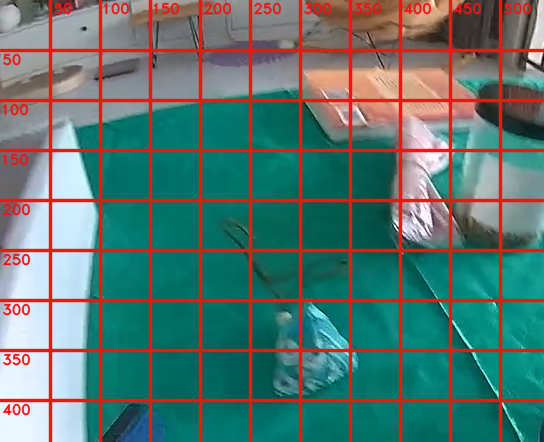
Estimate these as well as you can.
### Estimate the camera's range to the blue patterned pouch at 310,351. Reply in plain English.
About 9.1 inches from the camera.

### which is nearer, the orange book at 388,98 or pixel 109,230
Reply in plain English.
Pixel 109,230 is in front.

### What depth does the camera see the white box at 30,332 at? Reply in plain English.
It's about 7.7 inches away.

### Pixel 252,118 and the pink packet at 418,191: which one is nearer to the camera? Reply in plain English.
That's the pink packet at 418,191.

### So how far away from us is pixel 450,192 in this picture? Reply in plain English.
Maybe 15.2 inches.

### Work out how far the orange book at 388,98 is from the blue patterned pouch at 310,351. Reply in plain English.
Around 14.1 inches.

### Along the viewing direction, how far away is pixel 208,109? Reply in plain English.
About 21.8 inches.

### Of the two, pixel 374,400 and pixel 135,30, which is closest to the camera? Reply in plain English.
Closer: pixel 374,400

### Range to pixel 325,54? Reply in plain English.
Close to 90.3 inches.

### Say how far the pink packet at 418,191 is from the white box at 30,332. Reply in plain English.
About 10.8 inches apart.

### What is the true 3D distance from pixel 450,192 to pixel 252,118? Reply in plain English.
~9.7 inches

